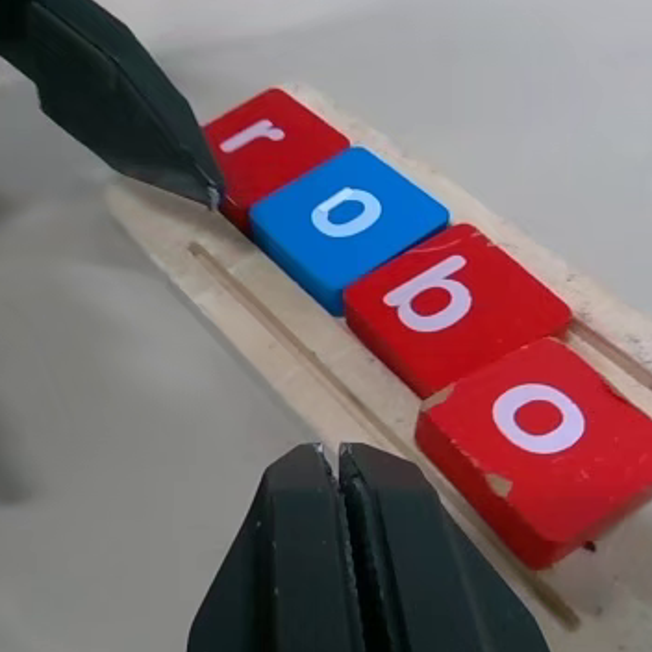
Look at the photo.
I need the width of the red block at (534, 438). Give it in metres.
0.030 meters

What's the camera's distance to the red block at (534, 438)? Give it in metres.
0.112 meters

